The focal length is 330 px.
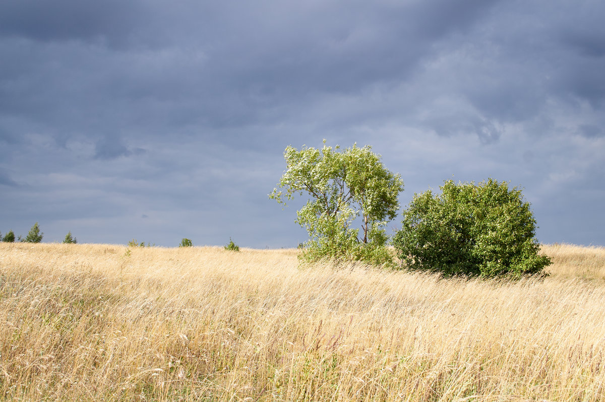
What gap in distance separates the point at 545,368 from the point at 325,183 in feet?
43.4

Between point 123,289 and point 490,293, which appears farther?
point 490,293

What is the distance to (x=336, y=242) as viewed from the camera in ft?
55.2

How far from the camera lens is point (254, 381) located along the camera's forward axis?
4973mm

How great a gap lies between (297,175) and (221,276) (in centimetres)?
852

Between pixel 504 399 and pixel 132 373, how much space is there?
5189 mm

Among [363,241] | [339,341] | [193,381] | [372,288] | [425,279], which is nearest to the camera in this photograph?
[193,381]

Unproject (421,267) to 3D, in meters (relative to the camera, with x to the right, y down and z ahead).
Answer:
(6.44, 3.58, 17.89)

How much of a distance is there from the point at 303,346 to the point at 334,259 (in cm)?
1066

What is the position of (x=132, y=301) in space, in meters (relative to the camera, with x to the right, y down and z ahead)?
(-4.13, 2.45, 8.06)

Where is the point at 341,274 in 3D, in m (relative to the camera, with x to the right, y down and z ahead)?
(1.50, 2.83, 12.69)

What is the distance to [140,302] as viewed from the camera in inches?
317

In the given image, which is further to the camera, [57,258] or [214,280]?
[57,258]

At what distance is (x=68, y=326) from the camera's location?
6.60 meters

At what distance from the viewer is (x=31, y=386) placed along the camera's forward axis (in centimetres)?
461

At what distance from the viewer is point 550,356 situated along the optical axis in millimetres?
5965

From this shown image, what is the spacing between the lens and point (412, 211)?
18594 millimetres

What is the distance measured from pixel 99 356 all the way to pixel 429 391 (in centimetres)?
515

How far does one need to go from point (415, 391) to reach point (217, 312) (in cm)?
448

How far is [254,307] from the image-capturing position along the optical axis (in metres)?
8.18

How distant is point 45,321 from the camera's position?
6520mm

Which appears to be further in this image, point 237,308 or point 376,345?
point 237,308

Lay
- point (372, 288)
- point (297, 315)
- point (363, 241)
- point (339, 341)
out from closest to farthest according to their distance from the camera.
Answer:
point (339, 341)
point (297, 315)
point (372, 288)
point (363, 241)
